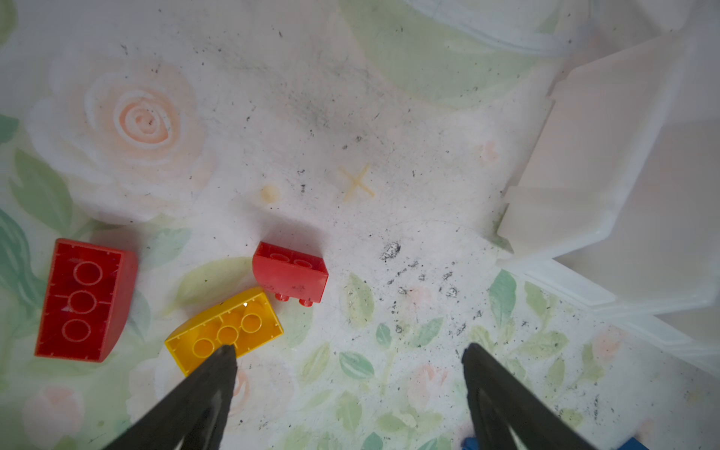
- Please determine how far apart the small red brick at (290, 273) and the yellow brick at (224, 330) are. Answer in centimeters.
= 5.7
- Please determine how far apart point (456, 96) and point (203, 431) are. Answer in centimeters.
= 23.0
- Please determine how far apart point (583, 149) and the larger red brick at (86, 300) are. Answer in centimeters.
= 32.3
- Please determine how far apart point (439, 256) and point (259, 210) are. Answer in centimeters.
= 14.8
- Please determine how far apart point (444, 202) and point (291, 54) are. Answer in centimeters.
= 15.1
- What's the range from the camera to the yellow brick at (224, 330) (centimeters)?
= 16.2
